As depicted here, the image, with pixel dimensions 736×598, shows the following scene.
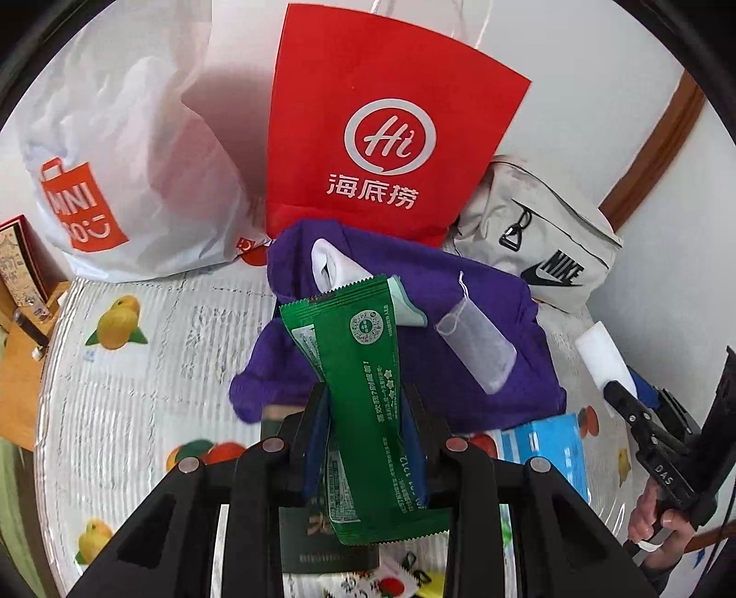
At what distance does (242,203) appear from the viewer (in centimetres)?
27.2

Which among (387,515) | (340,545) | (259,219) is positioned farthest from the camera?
(259,219)

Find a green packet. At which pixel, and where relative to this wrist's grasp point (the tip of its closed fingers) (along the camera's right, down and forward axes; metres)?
(364, 382), offset (0.000, -0.008, -0.012)

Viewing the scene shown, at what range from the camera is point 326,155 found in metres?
0.238

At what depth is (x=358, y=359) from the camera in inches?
4.73

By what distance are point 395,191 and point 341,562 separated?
1.090 ft

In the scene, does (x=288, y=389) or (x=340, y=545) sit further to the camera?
(x=288, y=389)

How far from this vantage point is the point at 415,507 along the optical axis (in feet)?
0.319

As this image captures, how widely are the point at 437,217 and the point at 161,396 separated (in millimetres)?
349

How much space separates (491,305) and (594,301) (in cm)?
46.9

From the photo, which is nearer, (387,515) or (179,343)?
(387,515)

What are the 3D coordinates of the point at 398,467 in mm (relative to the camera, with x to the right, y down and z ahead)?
(14, 62, 106)

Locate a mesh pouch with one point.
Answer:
[476,347]

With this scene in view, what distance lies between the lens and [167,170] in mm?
150

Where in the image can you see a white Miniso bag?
(120,175)

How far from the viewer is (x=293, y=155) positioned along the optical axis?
9.29 inches

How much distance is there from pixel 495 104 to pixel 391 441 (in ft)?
0.945

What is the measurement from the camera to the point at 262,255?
12.22 inches

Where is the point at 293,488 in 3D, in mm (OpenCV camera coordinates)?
(-19, 46, 65)

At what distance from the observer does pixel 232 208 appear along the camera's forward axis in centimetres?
25.8
